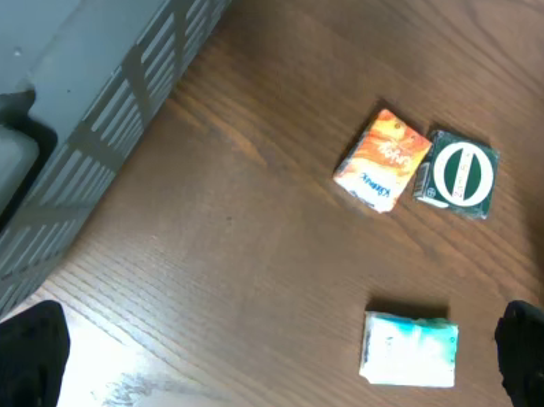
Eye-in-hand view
Are my finger tips less than 20 cm off from the orange packet? Return a boolean.
Answer: False
